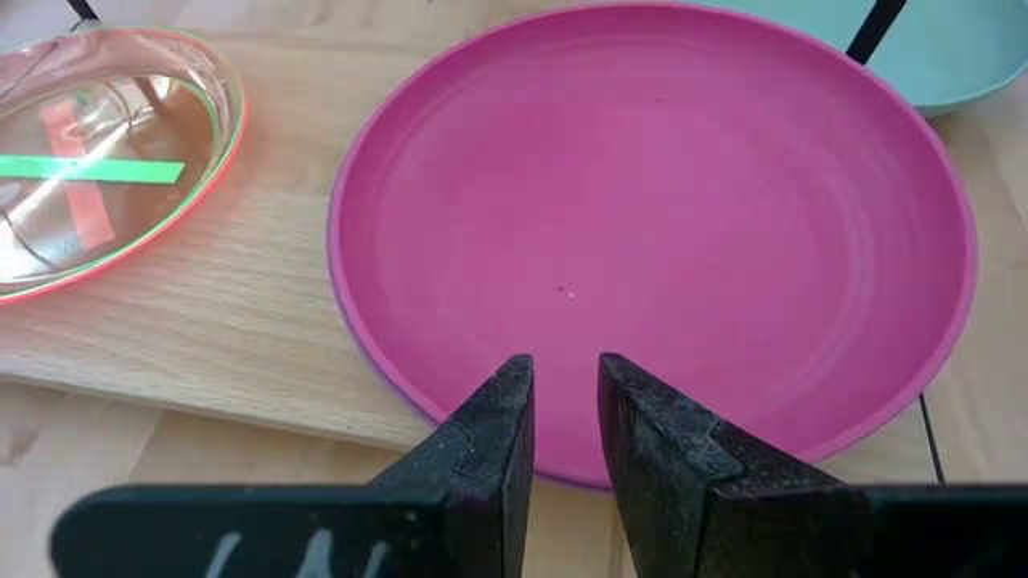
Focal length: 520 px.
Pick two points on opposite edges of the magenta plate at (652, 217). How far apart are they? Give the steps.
Physical size ≈ 19.1 cm
Edges: (331, 279), (967, 201)
Size in the image = √((967 - 331)² + (279 - 201)²) = 641 px
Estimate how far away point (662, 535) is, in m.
0.071
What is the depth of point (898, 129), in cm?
17.2
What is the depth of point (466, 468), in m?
0.062
